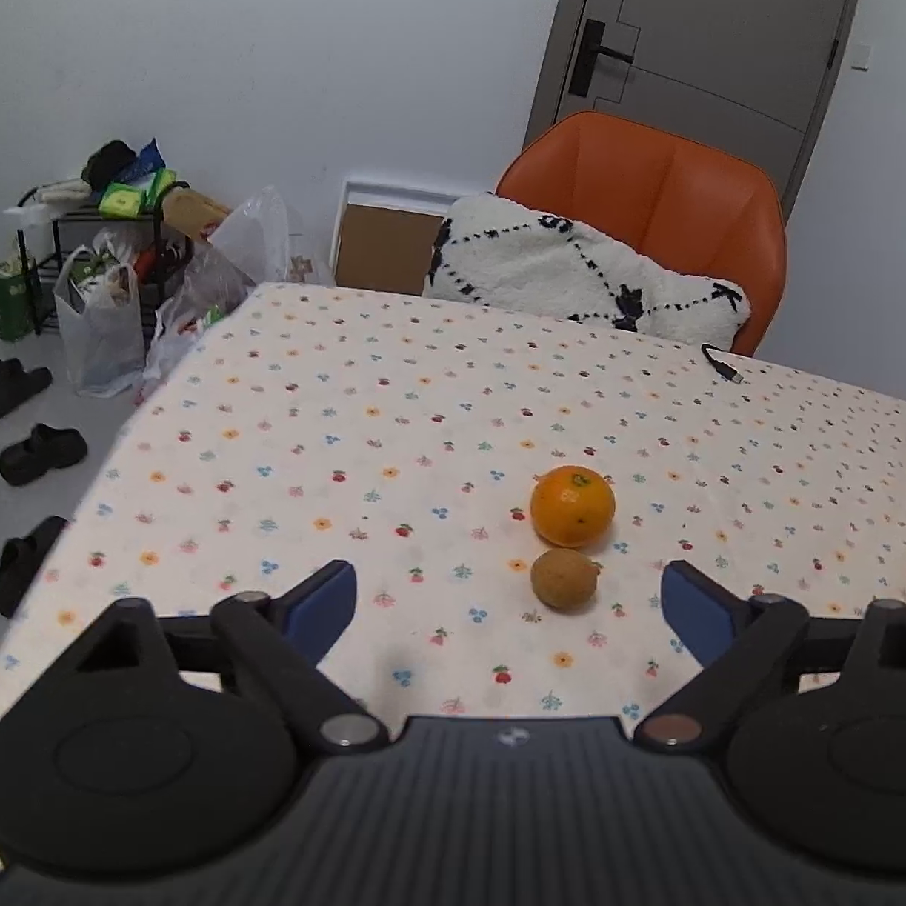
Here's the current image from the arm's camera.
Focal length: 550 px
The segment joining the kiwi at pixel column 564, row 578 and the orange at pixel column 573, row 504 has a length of 34 mm.
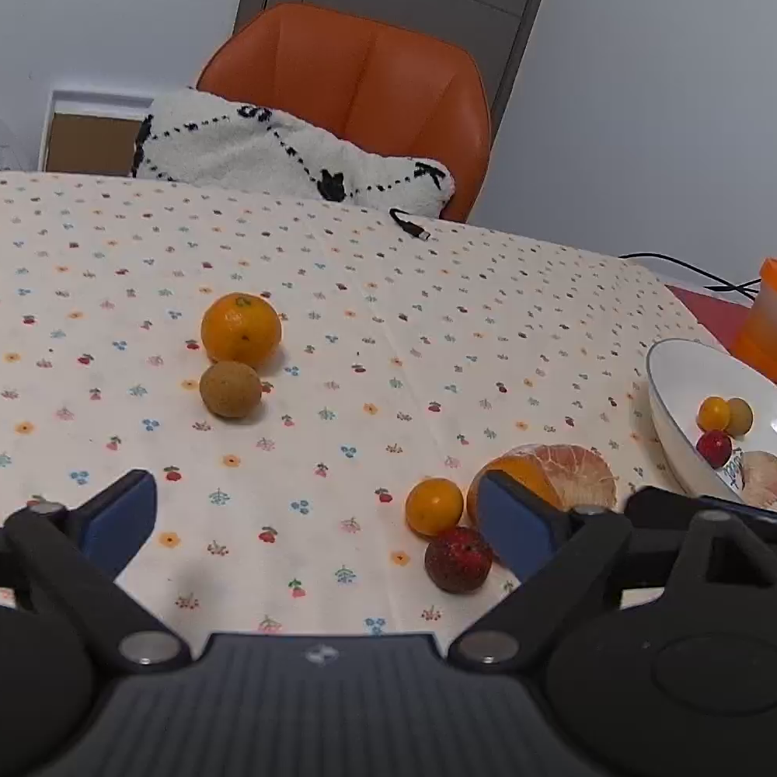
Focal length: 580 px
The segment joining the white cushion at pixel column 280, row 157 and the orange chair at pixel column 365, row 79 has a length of 223 mm.
